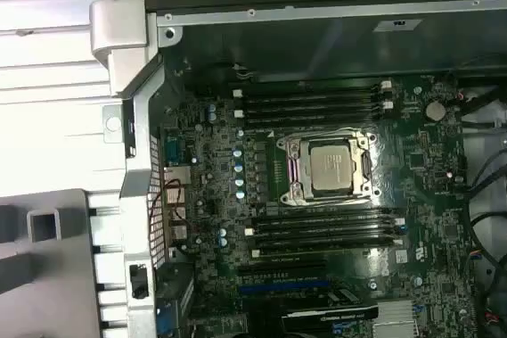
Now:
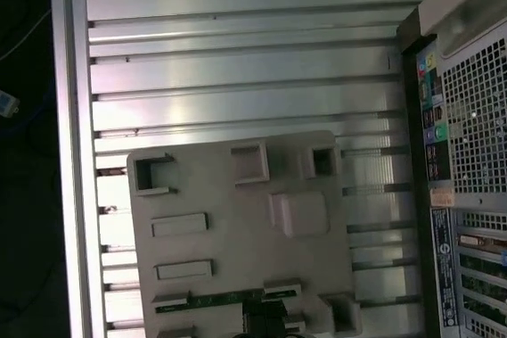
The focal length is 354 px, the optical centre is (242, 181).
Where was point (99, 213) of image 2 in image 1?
out of view
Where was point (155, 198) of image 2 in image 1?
out of view
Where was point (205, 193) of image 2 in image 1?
out of view
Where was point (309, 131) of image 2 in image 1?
[58, 190]
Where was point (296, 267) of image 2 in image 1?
[40, 326]
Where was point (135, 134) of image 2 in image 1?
out of view
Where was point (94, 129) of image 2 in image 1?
out of view
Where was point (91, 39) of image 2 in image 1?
out of view
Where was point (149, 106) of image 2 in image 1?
out of view
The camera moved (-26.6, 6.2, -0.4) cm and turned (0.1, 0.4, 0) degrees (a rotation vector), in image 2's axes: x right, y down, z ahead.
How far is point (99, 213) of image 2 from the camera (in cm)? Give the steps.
Same point in image 1: out of view, so can't triangulate
Estimated depth ≈ 36.8 cm
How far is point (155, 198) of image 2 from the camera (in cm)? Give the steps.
Same point in image 1: out of view, so can't triangulate
Estimated depth ≈ 36.0 cm
